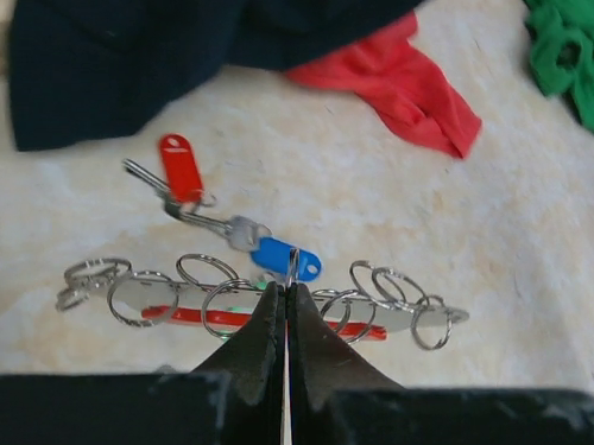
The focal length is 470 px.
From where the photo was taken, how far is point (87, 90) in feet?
0.79

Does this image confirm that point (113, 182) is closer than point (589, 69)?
Yes

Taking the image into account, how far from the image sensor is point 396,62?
421 mm

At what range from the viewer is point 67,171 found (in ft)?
0.86

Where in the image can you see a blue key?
[290, 259]

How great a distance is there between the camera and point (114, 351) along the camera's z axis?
0.24m

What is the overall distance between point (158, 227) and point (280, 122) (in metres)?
0.13

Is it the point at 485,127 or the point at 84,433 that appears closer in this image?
the point at 84,433

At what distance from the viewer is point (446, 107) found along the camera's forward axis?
426 millimetres

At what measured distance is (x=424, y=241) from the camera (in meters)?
0.39

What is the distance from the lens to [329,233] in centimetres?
34.3

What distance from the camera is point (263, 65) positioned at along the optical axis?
0.996 ft

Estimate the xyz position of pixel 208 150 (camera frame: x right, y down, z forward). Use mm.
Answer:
(-60, -49, 314)

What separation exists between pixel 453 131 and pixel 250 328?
374 millimetres

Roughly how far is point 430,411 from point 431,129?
16.33 inches

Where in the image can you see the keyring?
[178, 170]

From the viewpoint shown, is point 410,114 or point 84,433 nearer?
point 84,433

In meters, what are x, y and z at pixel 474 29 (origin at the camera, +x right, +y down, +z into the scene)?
(0.208, -0.227, 0.552)

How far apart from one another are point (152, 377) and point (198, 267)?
254mm
